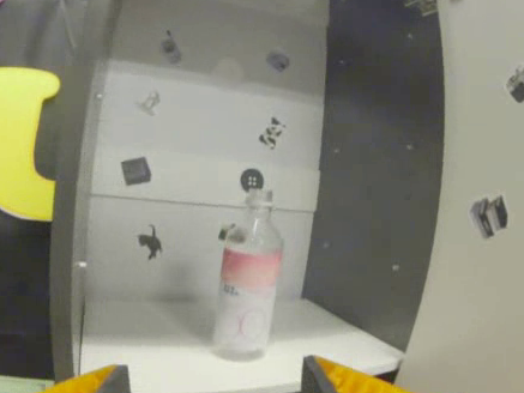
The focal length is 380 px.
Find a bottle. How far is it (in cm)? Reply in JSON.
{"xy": [247, 282], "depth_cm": 37.4}
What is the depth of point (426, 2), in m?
0.389
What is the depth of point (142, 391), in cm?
29.2
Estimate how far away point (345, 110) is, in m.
0.584
